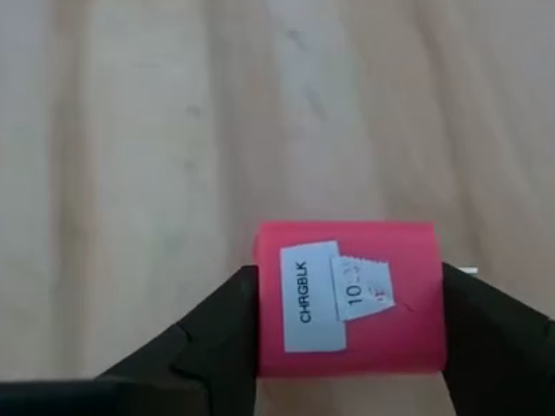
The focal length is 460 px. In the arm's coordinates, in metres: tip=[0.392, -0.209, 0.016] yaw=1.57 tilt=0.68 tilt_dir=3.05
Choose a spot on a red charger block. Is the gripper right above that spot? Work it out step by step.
Red charger block: at (346, 297)
Going straight down, the gripper lands at: (343, 280)
Gap right in the picture ~ -0.003 m
Gap up in the picture ~ -0.006 m
Picture right, in the arm's axes = (cos(yaw), sin(yaw)) = (cos(1.57), sin(1.57)) = (0.001, 1.000)
Picture up, in the arm's axes = (-sin(yaw), cos(yaw)) = (-1.000, 0.001)
Move = gap right * picture right + gap up * picture up = -0.003 * (0.001, 1.000) + (-0.006) * (-1.000, 0.001) = (0.006, -0.003) m
New position = tip + move = (0.392, -0.209) + (0.006, -0.003) = (0.398, -0.212) m
Distance to move = sqrt(0.006**2 + (-0.003)**2) = 0.007 m
Lined up (within 0.02 m)? 0.007 < 0.02, so yes
